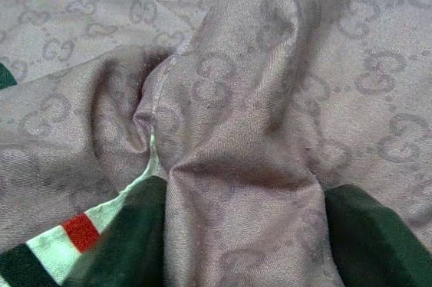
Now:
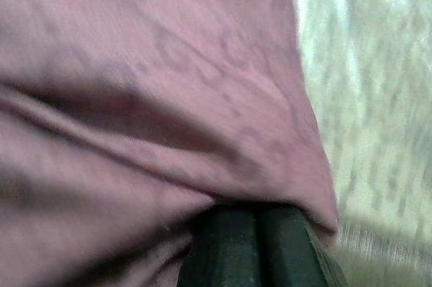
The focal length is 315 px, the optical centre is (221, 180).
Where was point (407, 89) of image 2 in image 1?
out of view
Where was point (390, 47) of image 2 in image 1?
out of view
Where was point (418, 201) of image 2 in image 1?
out of view
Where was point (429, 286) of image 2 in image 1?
out of view
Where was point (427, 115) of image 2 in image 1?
out of view
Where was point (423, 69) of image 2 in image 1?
out of view
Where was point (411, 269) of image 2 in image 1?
out of view
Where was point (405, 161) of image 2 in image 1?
out of view
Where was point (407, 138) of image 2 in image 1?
out of view
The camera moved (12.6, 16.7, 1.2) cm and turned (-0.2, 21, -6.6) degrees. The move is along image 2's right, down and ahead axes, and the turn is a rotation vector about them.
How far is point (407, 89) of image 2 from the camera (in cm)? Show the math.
In image 1: out of view, so can't triangulate
Depth ≈ 25.9 cm
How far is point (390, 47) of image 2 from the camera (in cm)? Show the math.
In image 1: out of view, so can't triangulate
Depth ≈ 28.7 cm
